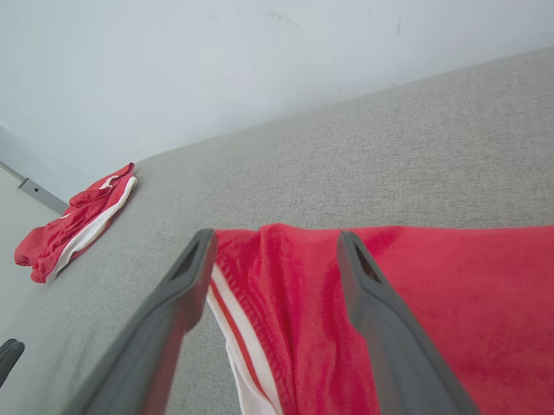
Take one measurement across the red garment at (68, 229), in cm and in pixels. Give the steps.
True span ~ 20.0 cm
Endpoints: (30, 265), (131, 174)
Apparent span = sqrt((131 - 30)**2 + (265 - 174)**2) = 136 px
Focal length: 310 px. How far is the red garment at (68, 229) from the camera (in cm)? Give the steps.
Depth = focal length * true span / apparent span = 310 * 20.0 / 136 = 45.6 cm
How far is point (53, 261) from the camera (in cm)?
44.7
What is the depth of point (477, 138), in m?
0.243
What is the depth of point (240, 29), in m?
0.482
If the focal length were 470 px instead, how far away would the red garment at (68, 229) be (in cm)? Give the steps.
Depth = focal length * true span / apparent span = 470 * 20.0 / 136 = 69.1 cm
